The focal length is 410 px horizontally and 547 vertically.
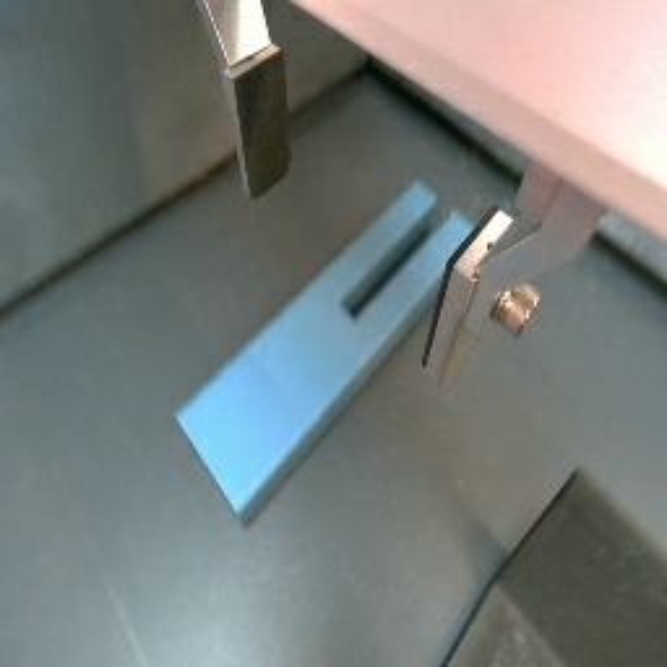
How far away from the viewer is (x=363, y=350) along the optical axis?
0.562ft

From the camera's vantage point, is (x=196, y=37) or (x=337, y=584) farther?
(x=196, y=37)

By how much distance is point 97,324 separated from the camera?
0.631ft

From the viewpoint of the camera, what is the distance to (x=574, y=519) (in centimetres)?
12.7

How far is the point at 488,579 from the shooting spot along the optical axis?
0.485ft

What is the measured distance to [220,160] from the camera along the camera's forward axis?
0.233 metres

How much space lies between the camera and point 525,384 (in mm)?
183

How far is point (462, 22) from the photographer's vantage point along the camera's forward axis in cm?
6.5

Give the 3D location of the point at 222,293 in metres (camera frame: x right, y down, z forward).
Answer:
(-0.051, -0.015, 0.202)

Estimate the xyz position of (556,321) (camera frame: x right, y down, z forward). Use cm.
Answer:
(11.4, -0.4, 19.9)

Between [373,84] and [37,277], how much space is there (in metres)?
0.223

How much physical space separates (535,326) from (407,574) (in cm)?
11.1

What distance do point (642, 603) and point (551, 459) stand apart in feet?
0.175

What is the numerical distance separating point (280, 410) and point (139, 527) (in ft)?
0.205

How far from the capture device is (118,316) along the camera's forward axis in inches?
7.66

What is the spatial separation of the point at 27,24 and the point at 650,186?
0.778 ft

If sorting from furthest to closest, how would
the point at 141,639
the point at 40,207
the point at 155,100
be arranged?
the point at 155,100, the point at 40,207, the point at 141,639

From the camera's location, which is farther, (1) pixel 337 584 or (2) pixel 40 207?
(2) pixel 40 207

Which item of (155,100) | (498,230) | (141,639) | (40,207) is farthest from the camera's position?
(155,100)

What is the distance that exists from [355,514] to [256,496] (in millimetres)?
39

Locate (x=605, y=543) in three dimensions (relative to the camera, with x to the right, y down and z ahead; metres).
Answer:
(0.085, 0.048, 0.123)

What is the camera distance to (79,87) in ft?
0.636

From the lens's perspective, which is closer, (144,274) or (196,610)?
(196,610)
